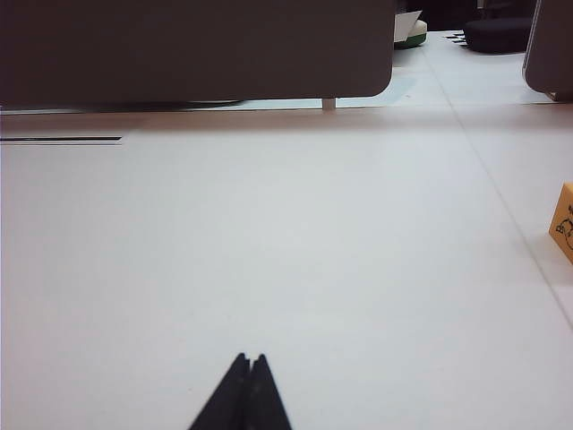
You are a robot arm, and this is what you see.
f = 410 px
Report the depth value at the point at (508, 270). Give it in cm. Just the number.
33.2
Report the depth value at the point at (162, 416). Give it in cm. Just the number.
24.3
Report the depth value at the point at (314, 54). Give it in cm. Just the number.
65.4
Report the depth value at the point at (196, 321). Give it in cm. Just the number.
30.6
